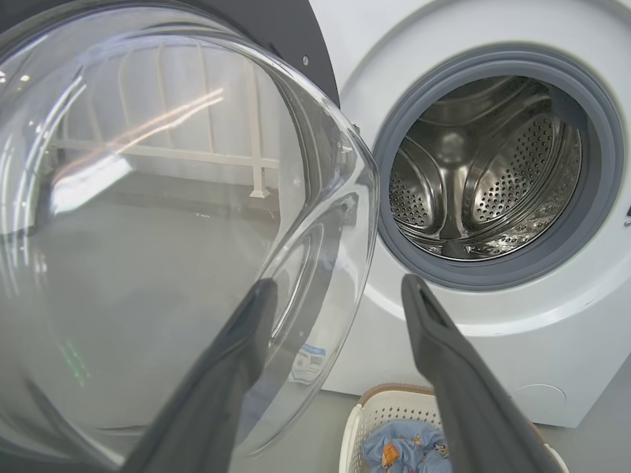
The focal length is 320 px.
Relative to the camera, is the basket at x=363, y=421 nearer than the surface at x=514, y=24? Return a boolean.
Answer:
False
